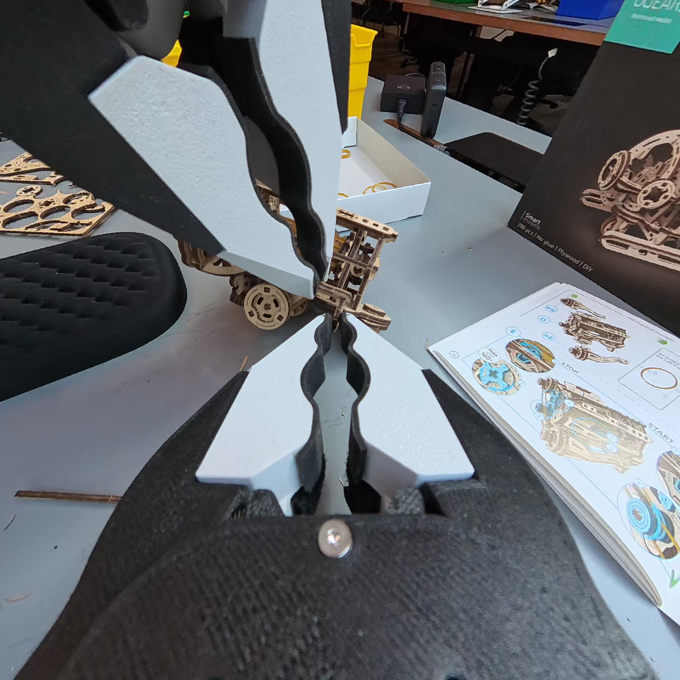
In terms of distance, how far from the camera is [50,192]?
12.22 inches

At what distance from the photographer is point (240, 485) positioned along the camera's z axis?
0.206 feet

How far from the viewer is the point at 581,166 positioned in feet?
0.712

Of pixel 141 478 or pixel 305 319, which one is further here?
pixel 305 319

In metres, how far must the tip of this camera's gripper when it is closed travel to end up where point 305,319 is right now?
0.069

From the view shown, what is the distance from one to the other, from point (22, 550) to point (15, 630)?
0.030 meters

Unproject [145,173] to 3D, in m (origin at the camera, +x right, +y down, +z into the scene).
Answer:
(-0.043, -0.037, 0.063)

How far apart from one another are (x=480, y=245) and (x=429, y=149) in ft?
0.709

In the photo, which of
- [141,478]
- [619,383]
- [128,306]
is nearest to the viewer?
[141,478]

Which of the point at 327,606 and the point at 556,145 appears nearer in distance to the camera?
the point at 327,606

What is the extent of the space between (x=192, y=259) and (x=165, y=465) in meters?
0.112

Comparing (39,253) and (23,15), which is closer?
(23,15)

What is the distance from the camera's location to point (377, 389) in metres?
0.088

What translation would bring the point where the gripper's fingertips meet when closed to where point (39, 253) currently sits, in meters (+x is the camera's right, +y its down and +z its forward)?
(-0.232, -0.054, 0.069)

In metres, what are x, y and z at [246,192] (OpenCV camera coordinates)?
(-0.027, -0.043, 0.082)

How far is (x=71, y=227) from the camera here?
0.275 m

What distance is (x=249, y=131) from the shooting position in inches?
4.08

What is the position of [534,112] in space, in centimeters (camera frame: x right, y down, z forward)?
(167.3, -195.6, 244.9)

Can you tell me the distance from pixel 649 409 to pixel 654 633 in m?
0.103

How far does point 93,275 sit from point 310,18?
0.226 meters

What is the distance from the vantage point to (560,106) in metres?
2.510

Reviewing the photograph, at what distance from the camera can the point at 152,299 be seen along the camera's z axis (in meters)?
0.201

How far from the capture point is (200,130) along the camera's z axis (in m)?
0.067

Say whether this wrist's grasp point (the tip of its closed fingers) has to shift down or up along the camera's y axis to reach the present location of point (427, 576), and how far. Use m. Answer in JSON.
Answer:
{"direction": "down", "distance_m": 0.051}

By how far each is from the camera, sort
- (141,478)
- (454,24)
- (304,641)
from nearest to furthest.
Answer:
(304,641) < (141,478) < (454,24)

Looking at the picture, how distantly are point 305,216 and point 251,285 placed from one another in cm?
6.4

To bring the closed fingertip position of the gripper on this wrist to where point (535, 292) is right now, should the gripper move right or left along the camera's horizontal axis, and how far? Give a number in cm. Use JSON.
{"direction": "right", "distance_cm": 16.2}
